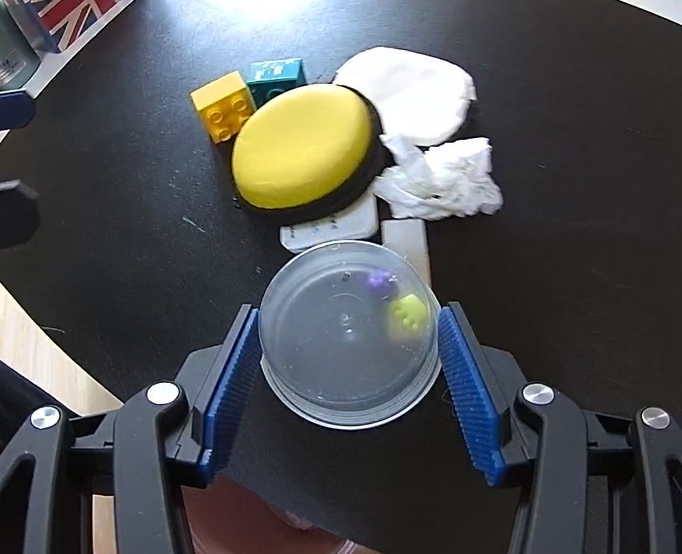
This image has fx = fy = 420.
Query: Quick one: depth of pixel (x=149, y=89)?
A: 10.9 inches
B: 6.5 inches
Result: A: 10.9 inches
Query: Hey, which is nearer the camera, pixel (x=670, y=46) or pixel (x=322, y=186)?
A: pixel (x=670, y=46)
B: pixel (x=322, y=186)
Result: B: pixel (x=322, y=186)
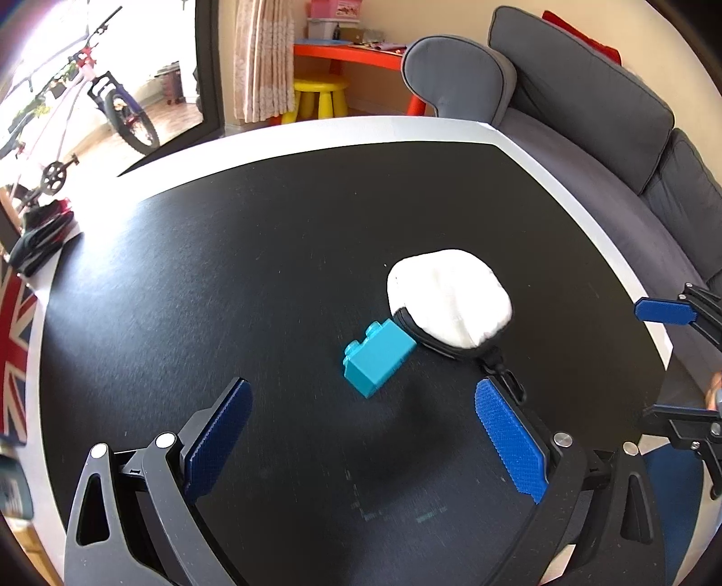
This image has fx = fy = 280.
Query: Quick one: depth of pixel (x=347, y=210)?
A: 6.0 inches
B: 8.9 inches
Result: B: 8.9 inches
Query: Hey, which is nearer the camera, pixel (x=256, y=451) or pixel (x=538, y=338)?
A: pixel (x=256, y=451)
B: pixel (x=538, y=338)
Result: A: pixel (x=256, y=451)
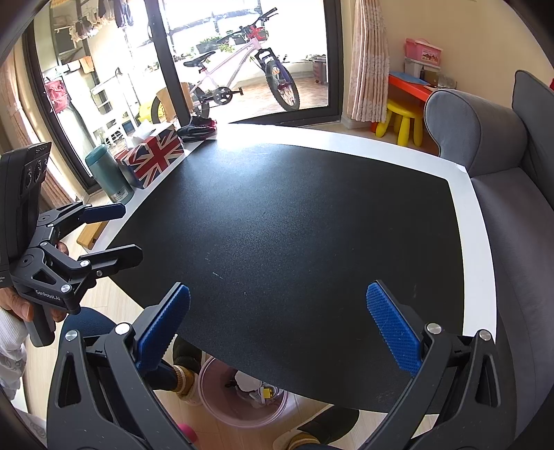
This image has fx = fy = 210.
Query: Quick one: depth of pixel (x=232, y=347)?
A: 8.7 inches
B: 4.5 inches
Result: A: 8.7 inches
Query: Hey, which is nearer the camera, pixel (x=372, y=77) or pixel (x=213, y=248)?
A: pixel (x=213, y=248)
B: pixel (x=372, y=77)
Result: A: pixel (x=213, y=248)
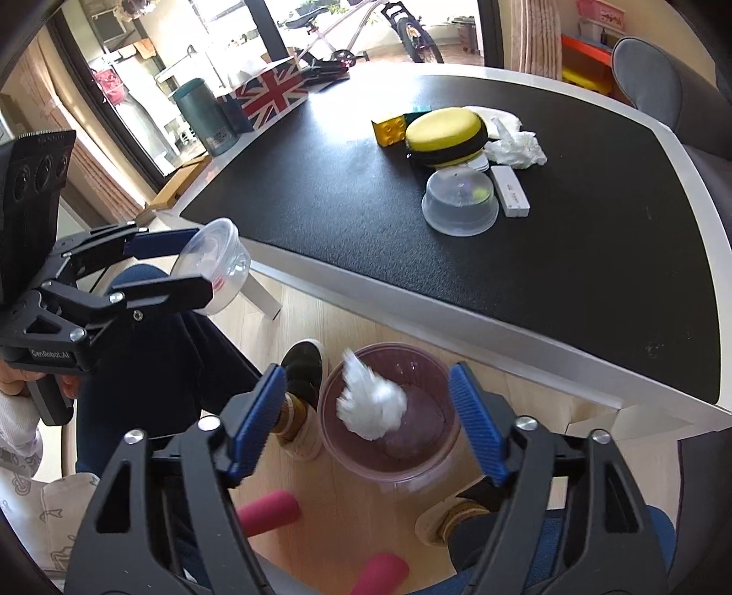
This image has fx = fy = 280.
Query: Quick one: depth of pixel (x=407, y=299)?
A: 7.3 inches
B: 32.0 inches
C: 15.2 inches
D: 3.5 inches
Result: A: 7.3 inches
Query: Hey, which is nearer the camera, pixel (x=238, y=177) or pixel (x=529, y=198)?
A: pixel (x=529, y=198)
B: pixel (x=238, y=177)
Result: A: pixel (x=529, y=198)
